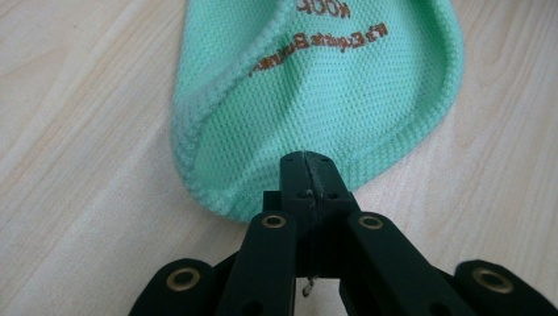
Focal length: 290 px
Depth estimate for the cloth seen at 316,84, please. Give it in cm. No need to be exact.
roughly 12 cm

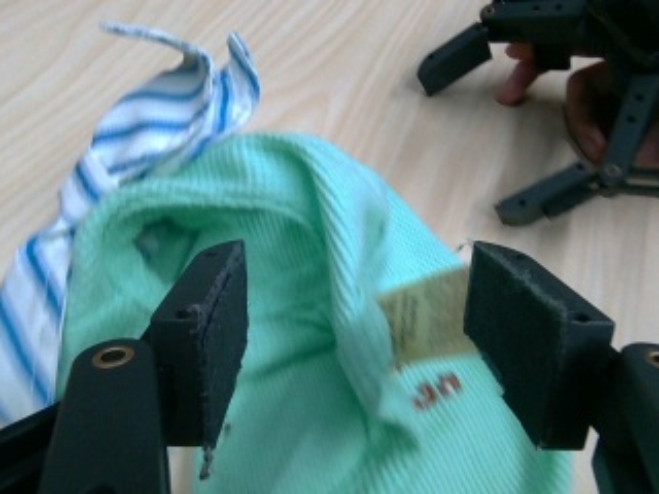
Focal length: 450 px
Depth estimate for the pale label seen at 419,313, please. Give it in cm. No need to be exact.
roughly 14 cm

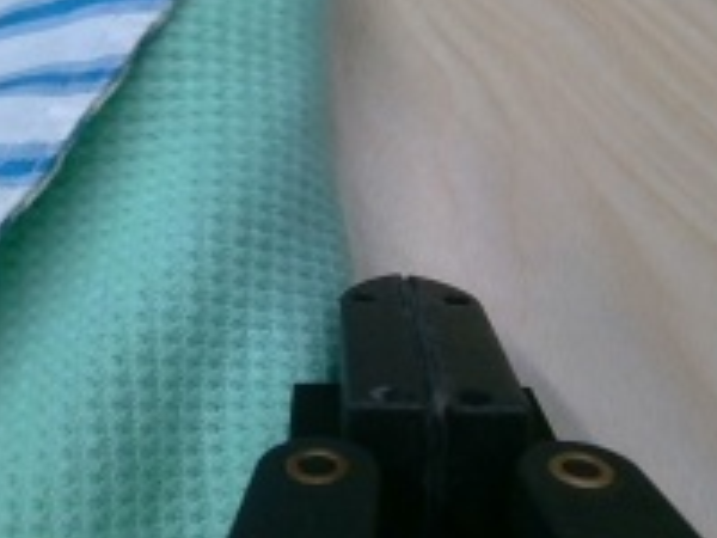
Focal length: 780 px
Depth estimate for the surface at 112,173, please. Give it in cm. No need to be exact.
roughly 9 cm

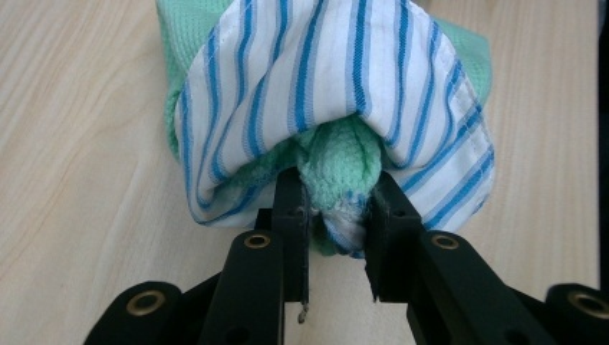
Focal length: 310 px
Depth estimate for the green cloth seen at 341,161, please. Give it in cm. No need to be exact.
roughly 9 cm

